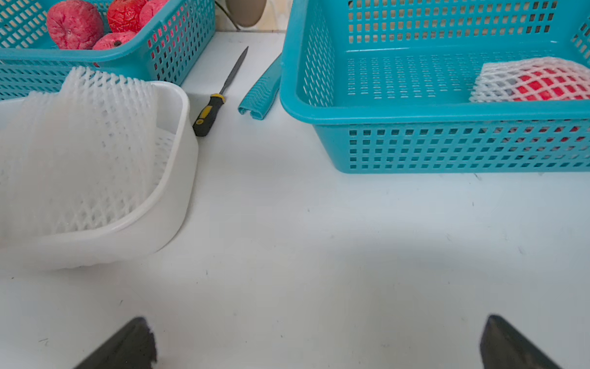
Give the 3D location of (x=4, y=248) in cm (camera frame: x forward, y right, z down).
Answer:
(25.6, -21.1, 4.2)

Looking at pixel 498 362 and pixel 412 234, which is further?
pixel 412 234

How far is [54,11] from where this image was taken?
0.468 meters

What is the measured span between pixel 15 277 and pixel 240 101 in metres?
0.265

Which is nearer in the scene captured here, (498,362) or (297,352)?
(498,362)

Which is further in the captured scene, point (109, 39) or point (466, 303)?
point (109, 39)

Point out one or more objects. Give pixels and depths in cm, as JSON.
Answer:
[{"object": "small screwdriver", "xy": [217, 98], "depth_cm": 39.5}, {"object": "teal strip", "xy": [263, 91], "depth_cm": 38.8}, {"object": "white tub", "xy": [184, 146], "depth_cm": 29.2}]

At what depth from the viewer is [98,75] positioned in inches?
12.47

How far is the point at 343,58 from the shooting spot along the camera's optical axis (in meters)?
0.421

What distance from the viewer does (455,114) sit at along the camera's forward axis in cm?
20.9

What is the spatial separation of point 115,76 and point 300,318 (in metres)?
0.268

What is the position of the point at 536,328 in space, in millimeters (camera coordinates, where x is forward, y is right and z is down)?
(225, 165, 90)

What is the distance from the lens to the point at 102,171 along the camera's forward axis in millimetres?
284

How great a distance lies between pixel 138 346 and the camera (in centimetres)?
9.7

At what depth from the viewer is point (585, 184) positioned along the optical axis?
0.277 m

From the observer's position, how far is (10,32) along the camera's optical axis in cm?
50.0

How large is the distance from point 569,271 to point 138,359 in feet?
0.937

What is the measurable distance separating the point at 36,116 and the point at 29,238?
116 millimetres
